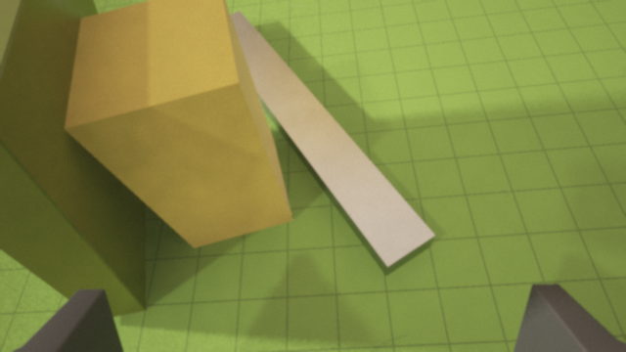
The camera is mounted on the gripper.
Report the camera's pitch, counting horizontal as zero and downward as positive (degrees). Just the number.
58

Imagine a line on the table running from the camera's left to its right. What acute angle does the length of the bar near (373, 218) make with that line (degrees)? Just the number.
59

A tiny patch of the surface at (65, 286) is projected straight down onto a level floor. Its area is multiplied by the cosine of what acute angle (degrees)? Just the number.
90

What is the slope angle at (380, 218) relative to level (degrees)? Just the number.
0

